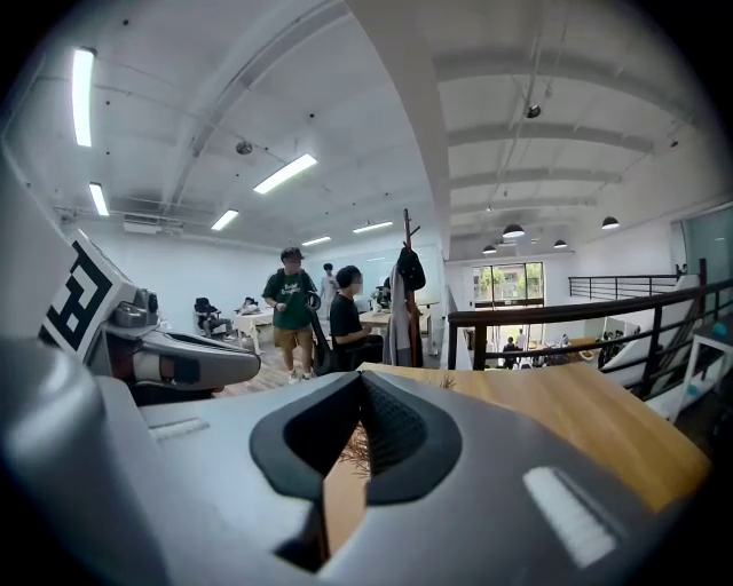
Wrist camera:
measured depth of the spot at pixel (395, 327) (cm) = 115
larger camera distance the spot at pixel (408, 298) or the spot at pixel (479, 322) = spot at pixel (408, 298)
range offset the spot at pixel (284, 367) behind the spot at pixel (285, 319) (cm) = 71
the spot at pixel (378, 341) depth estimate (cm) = 163
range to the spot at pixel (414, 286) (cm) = 110
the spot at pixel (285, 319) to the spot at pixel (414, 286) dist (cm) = 137
